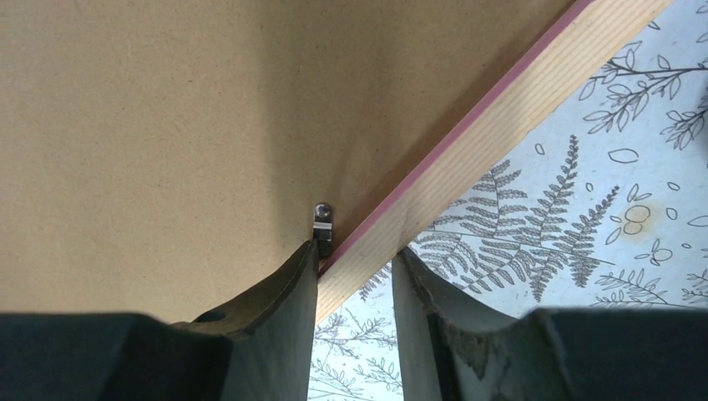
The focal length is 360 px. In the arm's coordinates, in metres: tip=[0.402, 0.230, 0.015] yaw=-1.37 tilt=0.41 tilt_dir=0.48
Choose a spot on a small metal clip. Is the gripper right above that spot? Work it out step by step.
Small metal clip: pixel (323, 225)
Going straight down, the gripper lands at: (355, 248)
Gap right in the picture ≈ -0.013 m
Gap up in the picture ≈ 0.011 m
Picture right, in the arm's axes = (cos(yaw), sin(yaw)) = (cos(-1.37), sin(-1.37)) = (0.199, -0.980)
Picture up, in the arm's axes = (-sin(yaw), cos(yaw)) = (0.980, 0.199)
Move = gap right · picture right + gap up · picture up = -0.013 · (0.199, -0.980) + 0.011 · (0.980, 0.199) = (0.008, 0.015) m
Target = tip + move = (0.402, 0.230) + (0.008, 0.015) = (0.410, 0.245) m
Distance to move = √(0.008² + 0.015²) = 0.017 m
Lined up (within 0.02 m)? 0.017 < 0.02, so yes
